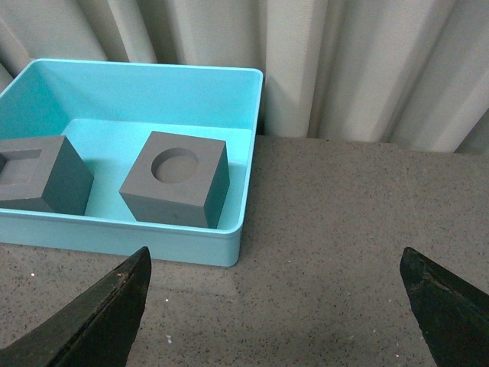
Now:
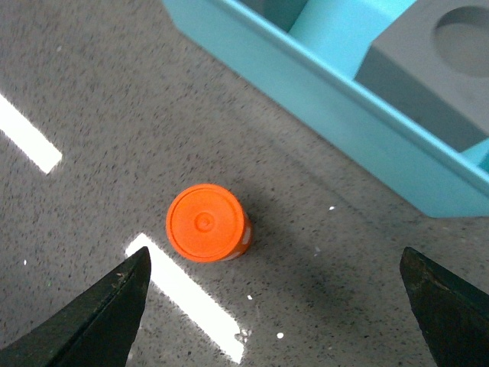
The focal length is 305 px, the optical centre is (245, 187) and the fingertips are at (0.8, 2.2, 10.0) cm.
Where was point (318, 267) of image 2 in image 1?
[175, 350]
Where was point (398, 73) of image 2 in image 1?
[144, 200]
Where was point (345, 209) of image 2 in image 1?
[175, 295]
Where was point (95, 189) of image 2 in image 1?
out of view
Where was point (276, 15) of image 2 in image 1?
[66, 209]
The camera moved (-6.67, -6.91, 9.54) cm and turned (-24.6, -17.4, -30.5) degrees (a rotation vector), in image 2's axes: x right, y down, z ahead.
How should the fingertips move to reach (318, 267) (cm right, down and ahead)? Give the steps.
In image 1: (175, 350)
Lens distortion: small
Corrected for the turn = (175, 350) rotated by (24.6, 17.4, 30.5) degrees = (237, 181)
Disparity in y = 181 - 267 = -86 px
Pixels from centre = 181 - 187 = -6 px
Depth = (focal length * move down - pixels from centre * move ahead) / disparity = (305 * (-6.91) - (-6) * 9.54) / (-86) = (-2107.55 - (-57.24)) / (-86) = -2050.31 / (-86) = 23.8 cm
Right of the camera = (x - centre x) * depth / focal length = (318 - 245) * 23.8 / 305 = 5.7 cm
Down from the camera = (y - centre y) * depth / focal length = (267 - 187) * 23.8 / 305 = 6.2 cm
From the fingertips = (right, down, depth) - fingertips = (5.7, 6.2, 23.8) - (0.8, 2.2, 10.0) = (4.9, 4.0, 13.8) cm
If I closed now, would that point be between the fingertips? no
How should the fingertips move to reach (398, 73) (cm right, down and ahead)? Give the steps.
In image 1: (144, 200)
Lens distortion: small
Corrected for the turn = (144, 200) rotated by (24.6, 17.4, 30.5) degrees = (276, 38)
Disparity in x = 276 - 398 = -122 px
Pixels from centre = 276 - 245 = 31 px
Depth = (focal length * move right - pixels from centre * move ahead) / disparity = (305 * (-6.67) - 31 * 9.54) / (-122) = (-2034.35 - 295.74) / (-122) = -2330.09 / (-122) = 19.1 cm
Right of the camera = (x - centre x) * depth / focal length = (398 - 245) * 19.1 / 305 = 9.6 cm
Down from the camera = (y - centre y) * depth / focal length = (73 - 187) * 19.1 / 305 = -7.1 cm
From the fingertips = (right, down, depth) - fingertips = (9.6, -7.1, 19.1) - (0.8, 2.2, 10.0) = (8.8, -9.3, 9.1) cm
If I closed now, would that point be between the fingertips? no
